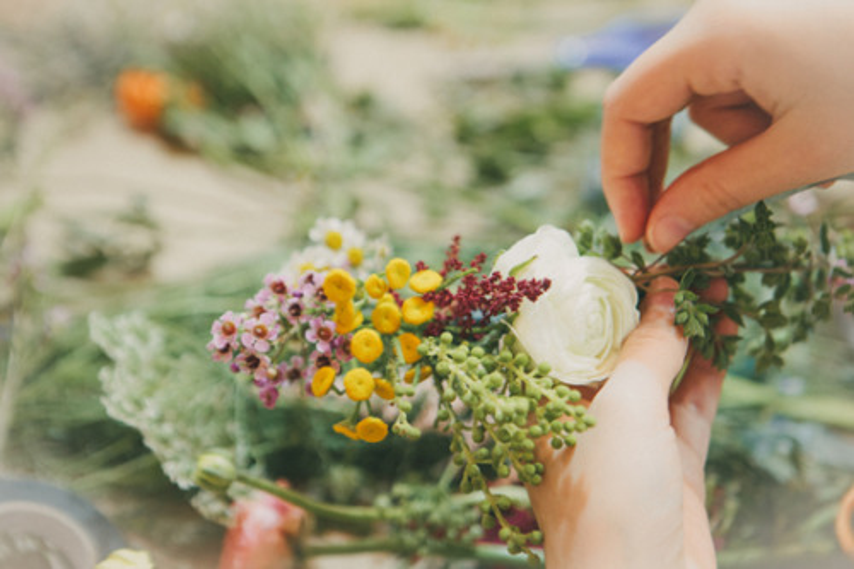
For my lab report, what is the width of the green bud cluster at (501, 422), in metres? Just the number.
0.048
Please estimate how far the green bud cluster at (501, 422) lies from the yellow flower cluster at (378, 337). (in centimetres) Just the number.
5.5
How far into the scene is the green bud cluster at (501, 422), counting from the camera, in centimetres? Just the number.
32.2
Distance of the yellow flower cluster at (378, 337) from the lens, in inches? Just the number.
13.2
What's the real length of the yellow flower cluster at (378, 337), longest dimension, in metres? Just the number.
0.069
